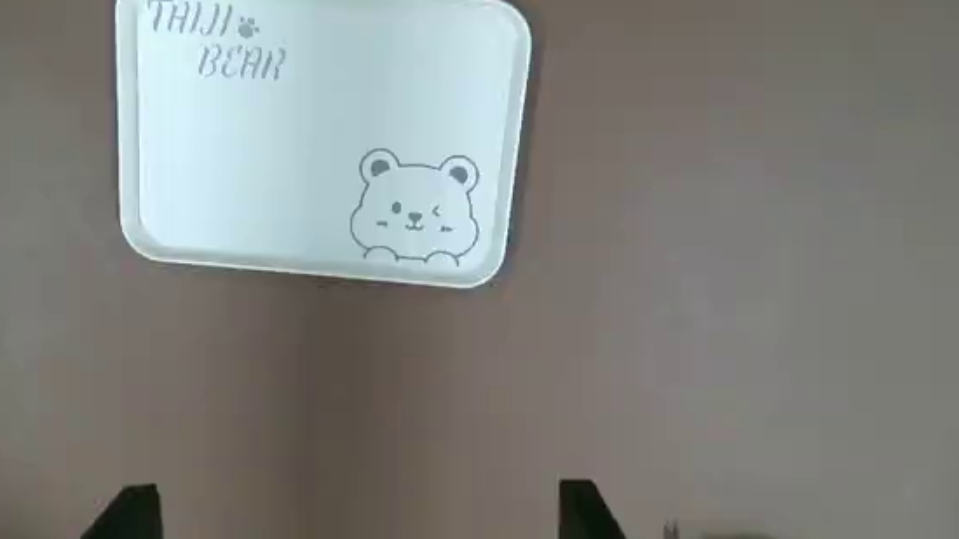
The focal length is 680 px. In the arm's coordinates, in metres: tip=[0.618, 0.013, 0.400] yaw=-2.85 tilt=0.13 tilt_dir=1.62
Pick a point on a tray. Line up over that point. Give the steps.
Tray: pixel (323, 128)
Where the gripper would land: (409, 197)
Offset right in the image ≈ -0.067 m
Offset up in the image ≈ 0.056 m
Image right, in the arm's axes = (cos(yaw), sin(yaw)) = (cos(-2.85), sin(-2.85)) = (-0.958, -0.287)
Image up, in the arm's axes = (-sin(yaw), cos(yaw)) = (0.287, -0.958)
Move = offset right · image right + offset up · image up = -0.067 · (-0.958, -0.287) + 0.056 · (0.287, -0.958) = (0.080, -0.034) m
Target = tip + move = (0.618, 0.013) + (0.080, -0.034) = (0.698, -0.021) m
Distance to move = √(0.080² + (-0.034)²) = 0.087 m
Lined up already (within 0.02 m)? 0.087 ≥ 0.02, so no
